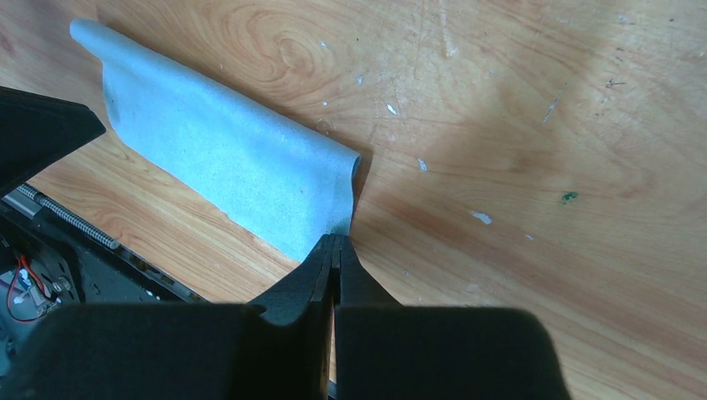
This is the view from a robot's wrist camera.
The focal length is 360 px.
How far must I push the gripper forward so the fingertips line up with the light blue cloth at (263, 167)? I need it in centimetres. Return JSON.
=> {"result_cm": 2.5}
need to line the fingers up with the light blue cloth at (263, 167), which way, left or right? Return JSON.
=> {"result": "left"}
